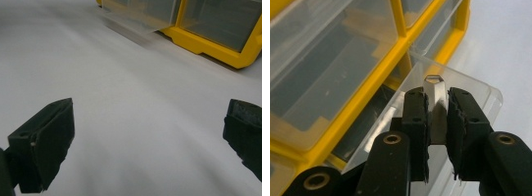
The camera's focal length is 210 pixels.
### Depth-wise, which is further back, the point at (323, 101) or the yellow organizer seen at (356, 93)?
The farther one is the yellow organizer seen at (356, 93).

### Depth-wise, which is further back, the point at (489, 110) or the point at (455, 137)?
The farther one is the point at (489, 110).

### Depth-wise, which is further back, the point at (467, 12) or the point at (437, 30)?
The farther one is the point at (467, 12).

### Depth-wise, which is further back, the point at (489, 176) or the point at (513, 60)?
The farther one is the point at (513, 60).

### How far is the point at (455, 137) to the yellow organizer seen at (356, 93) in centimetres?
Roughly 10.0cm.

### Determine the distance from the point at (467, 12) to the point at (323, 101). I need it in centimetres.
Close to 22.9cm.

